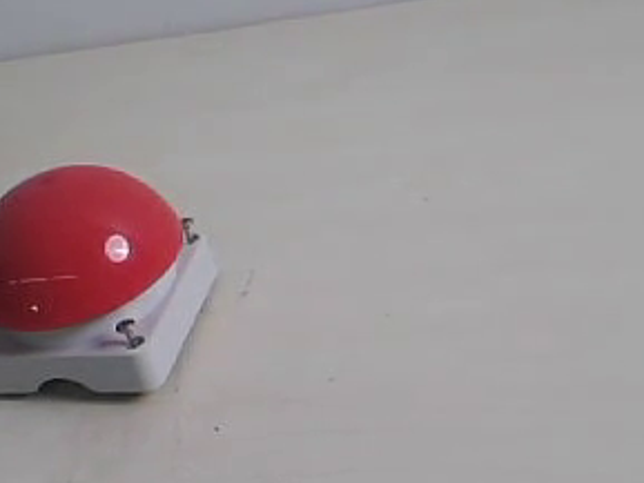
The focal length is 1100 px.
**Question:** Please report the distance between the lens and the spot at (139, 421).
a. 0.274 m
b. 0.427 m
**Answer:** b. 0.427 m

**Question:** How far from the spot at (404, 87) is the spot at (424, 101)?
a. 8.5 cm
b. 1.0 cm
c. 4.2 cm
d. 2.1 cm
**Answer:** d. 2.1 cm

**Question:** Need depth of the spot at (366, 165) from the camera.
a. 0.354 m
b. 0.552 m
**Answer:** b. 0.552 m

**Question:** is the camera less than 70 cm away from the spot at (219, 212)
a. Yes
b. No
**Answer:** a. Yes

